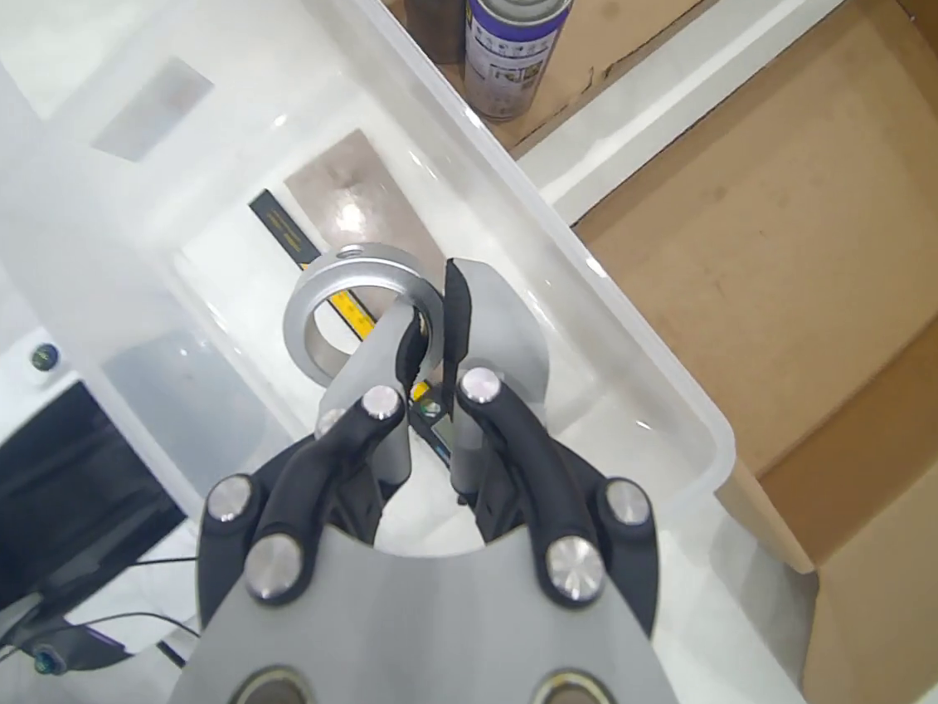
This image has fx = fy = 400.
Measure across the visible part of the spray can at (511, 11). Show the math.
Physical size: about 4.0 cm
Edge pixels: (467, 6), (565, 18)
Size in pixels = sqrt((565 - 467)^2 + (18 - 6)^2) = 99 px
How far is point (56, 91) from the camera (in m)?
0.258
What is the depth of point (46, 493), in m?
0.607
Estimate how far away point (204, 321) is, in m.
0.257
